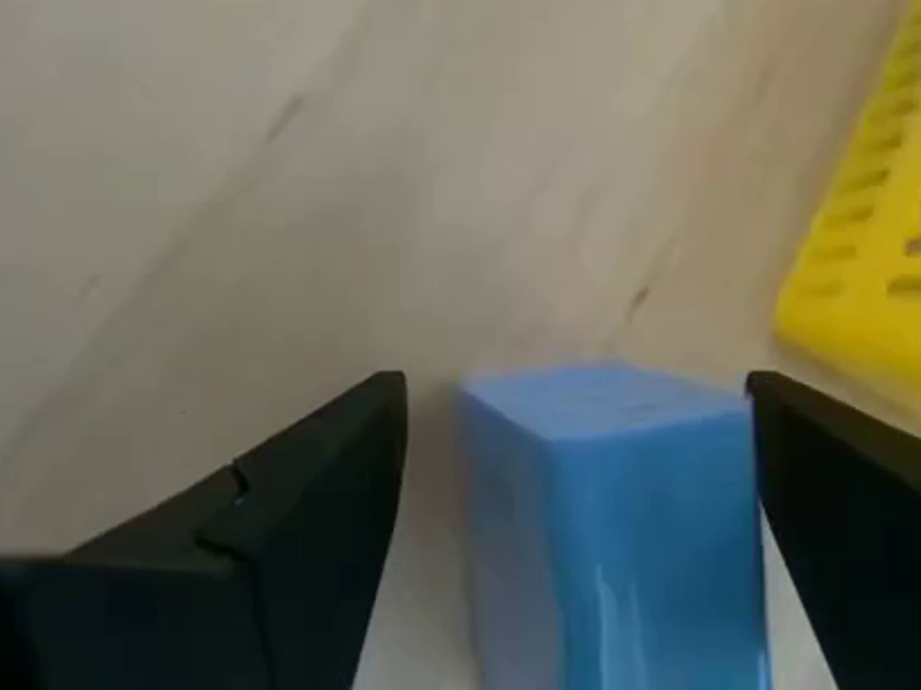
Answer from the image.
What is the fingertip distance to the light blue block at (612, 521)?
3.1 cm
